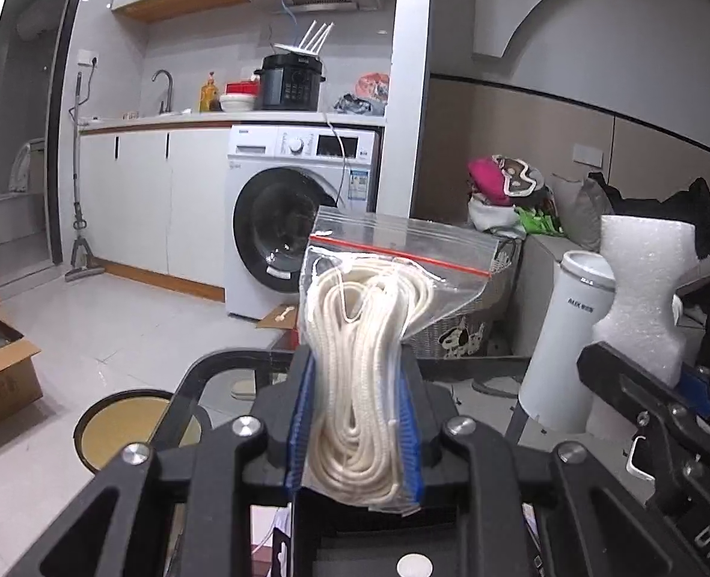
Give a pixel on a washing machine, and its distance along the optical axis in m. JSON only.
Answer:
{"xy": [291, 234], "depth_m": 1.475}

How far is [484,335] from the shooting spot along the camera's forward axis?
126.4 cm

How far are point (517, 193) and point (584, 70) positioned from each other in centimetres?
93.0

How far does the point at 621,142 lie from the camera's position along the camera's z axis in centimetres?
152.3

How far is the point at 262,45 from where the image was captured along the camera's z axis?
5.728ft

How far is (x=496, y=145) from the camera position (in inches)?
66.58

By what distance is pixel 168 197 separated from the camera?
1617mm

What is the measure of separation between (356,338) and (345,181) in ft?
4.15

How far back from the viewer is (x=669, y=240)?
0.10m

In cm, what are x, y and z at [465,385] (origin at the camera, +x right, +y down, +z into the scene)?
(17.1, 15.3, 54.7)

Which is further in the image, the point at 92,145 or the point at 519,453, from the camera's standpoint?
the point at 92,145

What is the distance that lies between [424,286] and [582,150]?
2019 millimetres

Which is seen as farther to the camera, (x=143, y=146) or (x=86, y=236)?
(x=86, y=236)

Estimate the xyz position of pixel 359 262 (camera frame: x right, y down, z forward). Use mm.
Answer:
(2, -9, 137)

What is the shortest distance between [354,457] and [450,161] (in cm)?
185.5

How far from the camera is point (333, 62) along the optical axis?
172.2 cm

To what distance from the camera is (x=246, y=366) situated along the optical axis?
22.38 inches

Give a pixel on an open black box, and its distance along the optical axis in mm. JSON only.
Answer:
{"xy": [376, 570], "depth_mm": 241}
